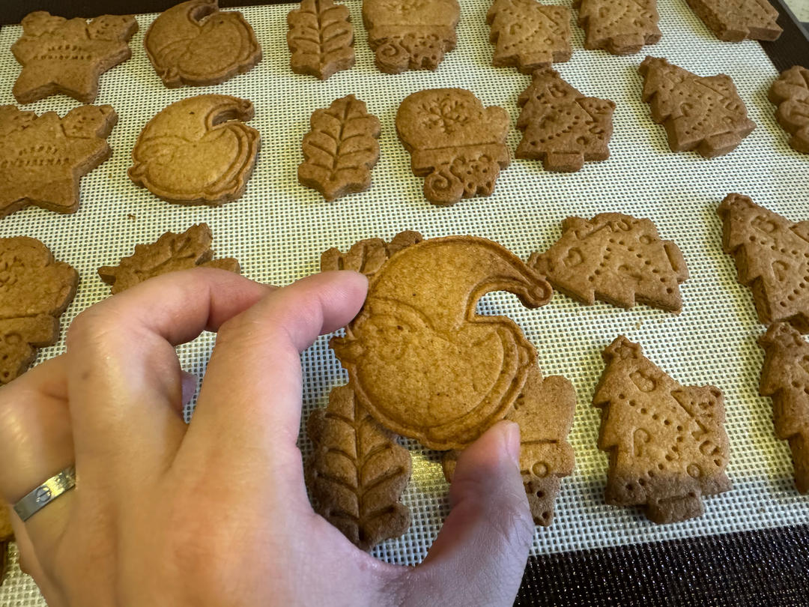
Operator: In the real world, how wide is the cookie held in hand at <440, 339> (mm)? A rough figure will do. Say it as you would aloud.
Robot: sixty-two millimetres
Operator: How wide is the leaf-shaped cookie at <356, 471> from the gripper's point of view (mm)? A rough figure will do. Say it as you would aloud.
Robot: thirty millimetres
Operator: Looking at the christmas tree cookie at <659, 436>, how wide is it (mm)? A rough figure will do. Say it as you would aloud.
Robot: thirty-eight millimetres
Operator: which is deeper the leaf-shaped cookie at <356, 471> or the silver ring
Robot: the leaf-shaped cookie
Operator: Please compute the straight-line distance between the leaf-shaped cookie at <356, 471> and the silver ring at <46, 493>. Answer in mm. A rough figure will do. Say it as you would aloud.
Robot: eighty-six millimetres
